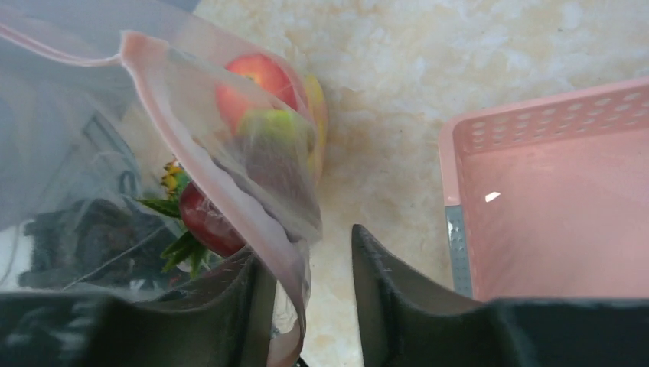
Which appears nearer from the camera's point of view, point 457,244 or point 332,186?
point 457,244

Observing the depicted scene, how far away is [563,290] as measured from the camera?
0.848 feet

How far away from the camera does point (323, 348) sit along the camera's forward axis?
1.079 feet

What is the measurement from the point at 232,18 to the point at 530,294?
0.488 meters

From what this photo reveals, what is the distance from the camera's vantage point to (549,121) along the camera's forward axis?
0.790 ft

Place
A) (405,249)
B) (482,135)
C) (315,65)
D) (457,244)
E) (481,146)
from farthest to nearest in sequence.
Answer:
(315,65) → (405,249) → (481,146) → (482,135) → (457,244)

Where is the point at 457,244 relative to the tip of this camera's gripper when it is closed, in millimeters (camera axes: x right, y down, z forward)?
(93, 19, 72)

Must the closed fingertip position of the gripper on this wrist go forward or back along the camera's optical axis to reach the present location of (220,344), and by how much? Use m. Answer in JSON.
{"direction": "back", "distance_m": 0.089}

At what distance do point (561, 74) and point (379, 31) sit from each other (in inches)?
7.21

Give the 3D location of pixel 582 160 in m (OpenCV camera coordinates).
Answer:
(0.212, -0.021, 0.269)

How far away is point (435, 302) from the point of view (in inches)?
2.64

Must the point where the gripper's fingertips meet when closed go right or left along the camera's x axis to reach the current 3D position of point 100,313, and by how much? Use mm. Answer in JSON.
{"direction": "left", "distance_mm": 18}

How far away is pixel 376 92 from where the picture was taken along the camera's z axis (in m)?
0.356

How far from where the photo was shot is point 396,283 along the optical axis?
8.3cm

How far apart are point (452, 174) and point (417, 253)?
10.7 cm

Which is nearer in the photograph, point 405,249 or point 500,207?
point 500,207

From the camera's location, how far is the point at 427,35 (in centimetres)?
34.5

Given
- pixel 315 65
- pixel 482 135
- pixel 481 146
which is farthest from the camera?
pixel 315 65

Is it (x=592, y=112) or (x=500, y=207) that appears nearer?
(x=592, y=112)

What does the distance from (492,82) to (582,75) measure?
0.229 ft

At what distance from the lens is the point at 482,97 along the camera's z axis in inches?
12.23

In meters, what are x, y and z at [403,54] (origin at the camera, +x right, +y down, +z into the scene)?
(0.084, -0.140, 0.352)

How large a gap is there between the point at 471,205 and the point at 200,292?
0.903 feet

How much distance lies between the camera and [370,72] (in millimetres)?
364

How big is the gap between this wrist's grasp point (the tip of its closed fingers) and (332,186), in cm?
20.9

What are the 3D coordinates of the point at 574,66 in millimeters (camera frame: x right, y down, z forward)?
(217, -104, 284)

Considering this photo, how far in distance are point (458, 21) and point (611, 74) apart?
14.1cm
